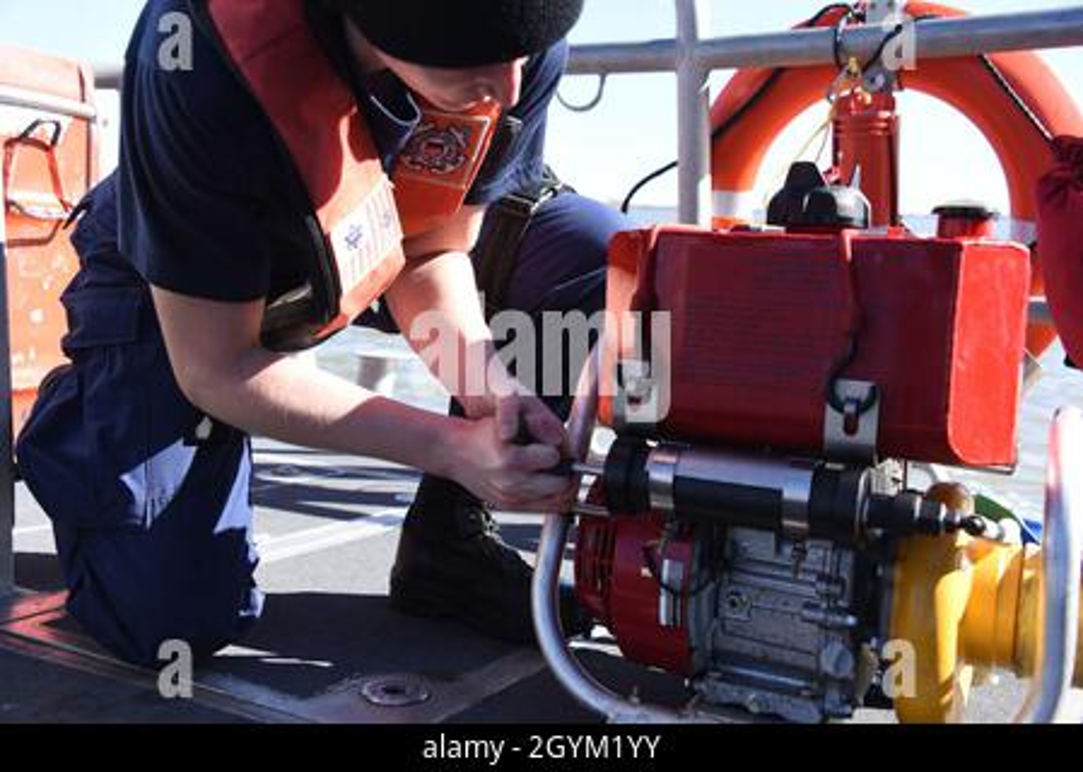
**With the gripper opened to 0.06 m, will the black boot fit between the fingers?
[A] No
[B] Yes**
[A] No

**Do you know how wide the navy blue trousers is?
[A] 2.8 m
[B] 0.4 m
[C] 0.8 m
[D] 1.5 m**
[B] 0.4 m

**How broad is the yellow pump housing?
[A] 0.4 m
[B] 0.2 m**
[B] 0.2 m

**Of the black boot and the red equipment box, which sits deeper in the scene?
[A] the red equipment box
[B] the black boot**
[B] the black boot

